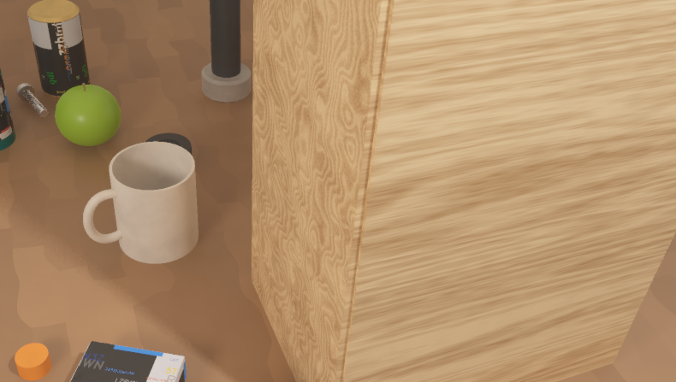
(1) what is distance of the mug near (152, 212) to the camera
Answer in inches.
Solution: ~31.0 in
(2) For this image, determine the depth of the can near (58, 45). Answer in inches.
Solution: ~40.1 in
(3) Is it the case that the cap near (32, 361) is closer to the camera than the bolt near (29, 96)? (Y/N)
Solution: Y
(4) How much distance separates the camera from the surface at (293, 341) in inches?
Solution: ~27.8 in
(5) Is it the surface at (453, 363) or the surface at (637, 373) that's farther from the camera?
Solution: the surface at (637, 373)
